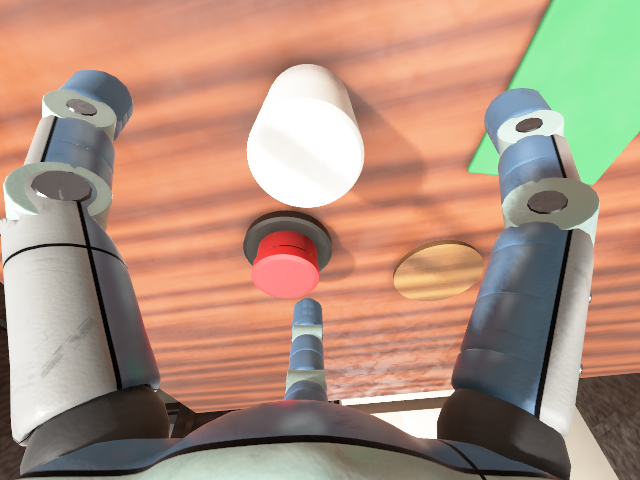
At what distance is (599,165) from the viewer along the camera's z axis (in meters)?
0.275

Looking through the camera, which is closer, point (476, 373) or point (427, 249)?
point (476, 373)

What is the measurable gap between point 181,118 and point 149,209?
114mm

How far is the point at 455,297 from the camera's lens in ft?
1.388

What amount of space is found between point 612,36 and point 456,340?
0.433 metres

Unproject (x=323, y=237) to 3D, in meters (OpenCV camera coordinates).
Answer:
(0.004, -0.003, 0.321)

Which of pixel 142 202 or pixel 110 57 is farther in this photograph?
pixel 142 202

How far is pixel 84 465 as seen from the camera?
36 mm

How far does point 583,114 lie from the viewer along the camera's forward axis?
244 millimetres

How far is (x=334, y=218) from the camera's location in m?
0.324

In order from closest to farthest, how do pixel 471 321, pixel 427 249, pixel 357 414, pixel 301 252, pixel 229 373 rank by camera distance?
1. pixel 357 414
2. pixel 471 321
3. pixel 301 252
4. pixel 427 249
5. pixel 229 373

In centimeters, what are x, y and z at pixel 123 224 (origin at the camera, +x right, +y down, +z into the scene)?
(-21.6, -1.7, 32.7)

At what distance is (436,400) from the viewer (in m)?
2.646

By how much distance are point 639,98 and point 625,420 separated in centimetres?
166.7

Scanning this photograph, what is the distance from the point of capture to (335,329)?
478 mm

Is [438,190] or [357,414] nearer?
[357,414]

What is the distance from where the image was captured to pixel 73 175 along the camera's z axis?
66 millimetres

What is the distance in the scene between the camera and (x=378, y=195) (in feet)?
0.998

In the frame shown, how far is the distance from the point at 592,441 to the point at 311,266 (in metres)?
3.186

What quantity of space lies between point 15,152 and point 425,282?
44.9cm

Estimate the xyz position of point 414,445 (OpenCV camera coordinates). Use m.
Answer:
(0.010, 0.023, 0.033)

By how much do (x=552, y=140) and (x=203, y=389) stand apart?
0.727 meters

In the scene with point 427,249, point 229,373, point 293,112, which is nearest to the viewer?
point 293,112
